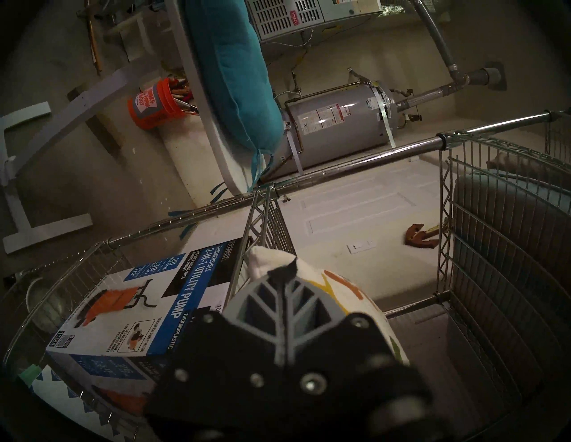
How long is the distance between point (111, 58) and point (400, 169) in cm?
230.7

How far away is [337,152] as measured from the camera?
2.06m

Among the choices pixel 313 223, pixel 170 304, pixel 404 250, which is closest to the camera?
pixel 170 304

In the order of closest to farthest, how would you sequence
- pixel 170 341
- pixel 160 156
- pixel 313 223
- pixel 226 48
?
pixel 170 341
pixel 226 48
pixel 313 223
pixel 160 156

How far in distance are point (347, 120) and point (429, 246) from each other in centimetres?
142.4

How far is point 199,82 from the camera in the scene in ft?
1.05

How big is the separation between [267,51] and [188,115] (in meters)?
0.86

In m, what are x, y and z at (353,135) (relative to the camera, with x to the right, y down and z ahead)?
(0.644, -0.737, 1.921)

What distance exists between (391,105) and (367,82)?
1.022 ft

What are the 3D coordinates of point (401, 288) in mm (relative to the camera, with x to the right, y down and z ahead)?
(407, 247, 701)

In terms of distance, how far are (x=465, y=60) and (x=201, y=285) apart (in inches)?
124.64

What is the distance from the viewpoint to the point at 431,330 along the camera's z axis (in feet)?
1.96

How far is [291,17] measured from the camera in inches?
53.76

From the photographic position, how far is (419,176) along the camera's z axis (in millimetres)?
1437

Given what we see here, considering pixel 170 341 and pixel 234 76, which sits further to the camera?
pixel 234 76

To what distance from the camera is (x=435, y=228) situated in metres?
0.84

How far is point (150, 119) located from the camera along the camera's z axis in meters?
1.47

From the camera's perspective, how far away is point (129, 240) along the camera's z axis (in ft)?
1.40

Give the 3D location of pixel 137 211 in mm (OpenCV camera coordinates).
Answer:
(-915, -29, 1283)

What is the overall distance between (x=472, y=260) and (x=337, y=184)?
1411mm

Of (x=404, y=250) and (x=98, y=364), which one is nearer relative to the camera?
(x=98, y=364)

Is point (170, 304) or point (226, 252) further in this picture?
point (226, 252)

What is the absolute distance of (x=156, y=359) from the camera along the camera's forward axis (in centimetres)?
18.3
